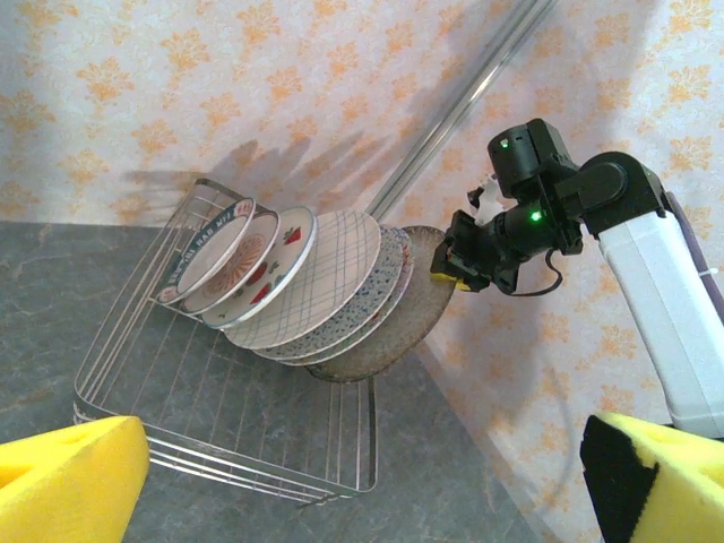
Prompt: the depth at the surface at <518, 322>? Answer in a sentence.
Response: The estimated depth of the surface at <518, 322> from the camera is 78.1 cm.

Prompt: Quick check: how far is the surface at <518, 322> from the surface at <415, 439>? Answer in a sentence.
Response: The direct distance between the surface at <518, 322> and the surface at <415, 439> works out to 27.2 cm.

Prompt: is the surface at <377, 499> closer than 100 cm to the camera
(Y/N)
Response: Y

